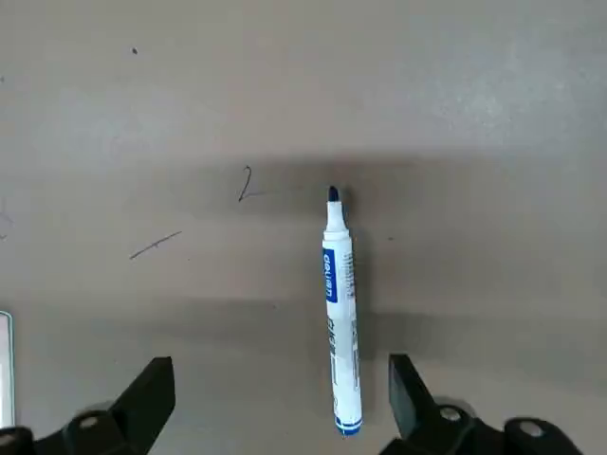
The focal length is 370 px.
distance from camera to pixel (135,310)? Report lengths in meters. 0.245m.
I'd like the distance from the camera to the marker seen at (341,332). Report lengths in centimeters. 17.5cm.
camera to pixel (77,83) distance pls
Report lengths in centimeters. 22.0cm.
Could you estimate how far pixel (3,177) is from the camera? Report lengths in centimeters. 25.5cm.
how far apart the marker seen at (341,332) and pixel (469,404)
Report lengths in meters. 0.082m.
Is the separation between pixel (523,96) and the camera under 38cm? Yes.
